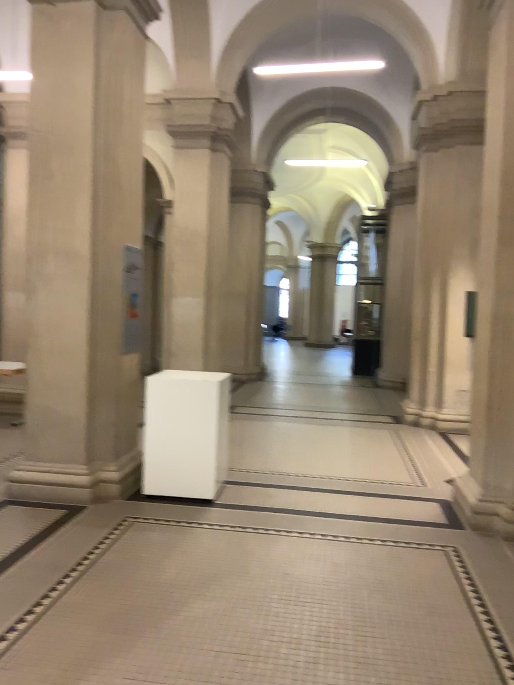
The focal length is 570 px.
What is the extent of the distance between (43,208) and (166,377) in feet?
5.48

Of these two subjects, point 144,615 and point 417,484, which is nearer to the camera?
point 144,615

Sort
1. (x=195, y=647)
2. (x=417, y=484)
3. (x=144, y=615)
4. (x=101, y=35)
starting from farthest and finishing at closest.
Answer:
(x=417, y=484) → (x=101, y=35) → (x=144, y=615) → (x=195, y=647)

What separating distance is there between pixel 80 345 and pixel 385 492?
2.81 metres

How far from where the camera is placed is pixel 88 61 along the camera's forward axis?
445 centimetres

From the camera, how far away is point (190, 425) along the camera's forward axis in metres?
4.63

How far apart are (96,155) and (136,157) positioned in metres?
0.40

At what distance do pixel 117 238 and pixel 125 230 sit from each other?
4.4 inches

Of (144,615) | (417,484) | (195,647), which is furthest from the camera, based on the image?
(417,484)

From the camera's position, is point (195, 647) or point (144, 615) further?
point (144, 615)

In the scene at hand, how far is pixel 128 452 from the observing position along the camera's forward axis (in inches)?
194

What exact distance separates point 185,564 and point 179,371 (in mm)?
1721

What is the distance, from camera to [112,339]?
476cm

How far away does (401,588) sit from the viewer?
127 inches

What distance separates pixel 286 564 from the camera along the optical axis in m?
3.48

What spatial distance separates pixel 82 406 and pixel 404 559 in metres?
2.66

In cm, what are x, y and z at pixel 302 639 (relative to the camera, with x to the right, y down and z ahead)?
(22, 144, 269)

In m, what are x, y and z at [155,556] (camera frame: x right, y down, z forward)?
(-0.63, 1.38, 3.54)

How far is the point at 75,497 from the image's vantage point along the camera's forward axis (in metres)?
4.46

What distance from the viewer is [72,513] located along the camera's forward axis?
4211 millimetres

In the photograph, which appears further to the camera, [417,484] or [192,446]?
[417,484]

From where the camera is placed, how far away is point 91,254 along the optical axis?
4523 mm

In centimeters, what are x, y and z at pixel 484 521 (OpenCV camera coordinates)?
(167, 137, 418)
